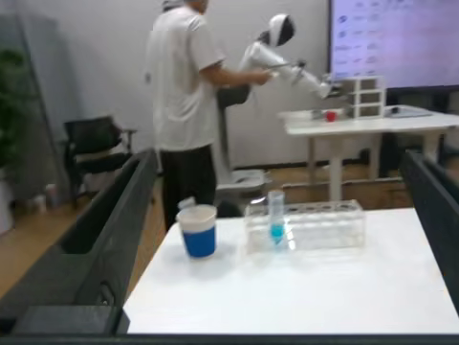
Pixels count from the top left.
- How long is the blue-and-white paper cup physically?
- About 10.0 cm
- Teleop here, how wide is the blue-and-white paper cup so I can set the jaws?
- About 6.2 cm
